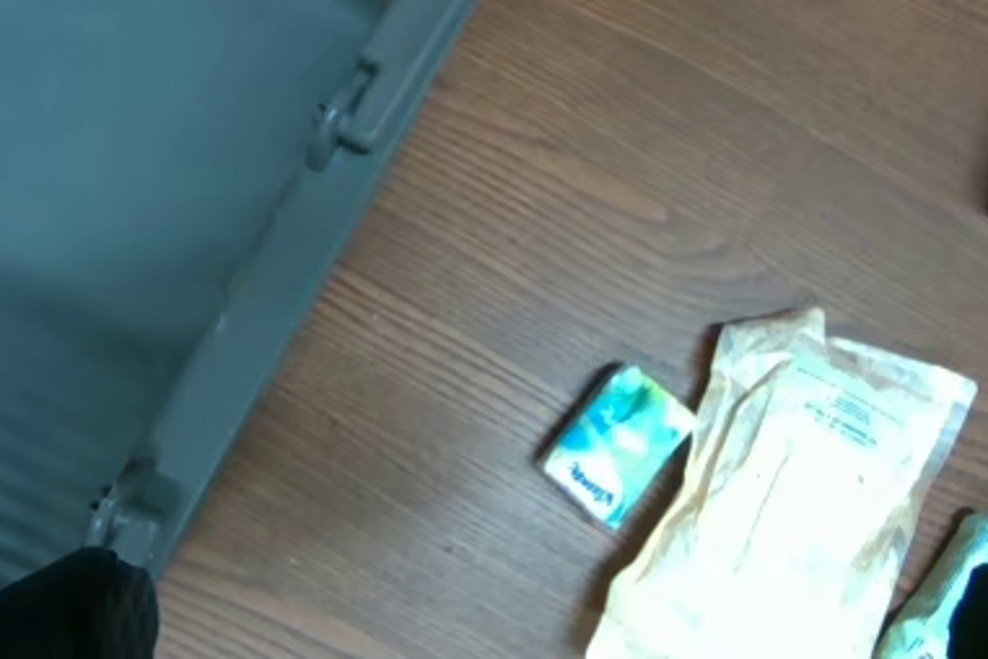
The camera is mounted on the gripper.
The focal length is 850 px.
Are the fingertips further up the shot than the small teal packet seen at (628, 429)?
No.

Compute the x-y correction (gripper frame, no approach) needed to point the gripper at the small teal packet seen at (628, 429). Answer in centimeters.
Move 4.5 centimeters to the right and 18.0 centimeters down.

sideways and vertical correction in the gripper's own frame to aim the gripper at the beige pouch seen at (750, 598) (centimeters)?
In the gripper frame, pointing the fingers straight at the beige pouch seen at (750, 598) calls for a shift of 10.8 centimeters to the right and 25.7 centimeters down.

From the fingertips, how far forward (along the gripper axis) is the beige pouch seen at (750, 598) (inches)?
The beige pouch seen at (750, 598): 10.0 inches.

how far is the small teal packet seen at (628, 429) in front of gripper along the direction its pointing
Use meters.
Approximately 0.296 meters.

